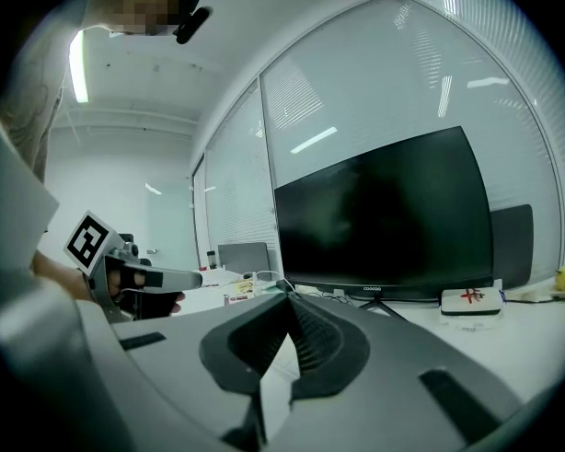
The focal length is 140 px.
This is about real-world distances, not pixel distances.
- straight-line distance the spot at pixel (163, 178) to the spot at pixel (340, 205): 2.99m.
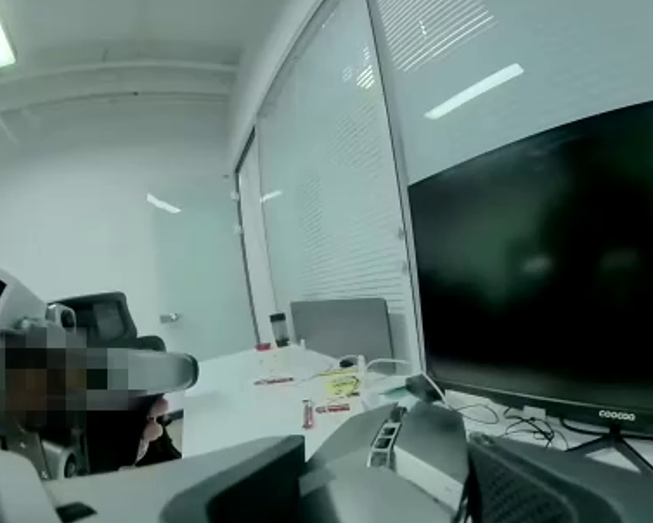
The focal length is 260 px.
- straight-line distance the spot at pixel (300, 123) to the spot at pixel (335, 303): 0.89m.
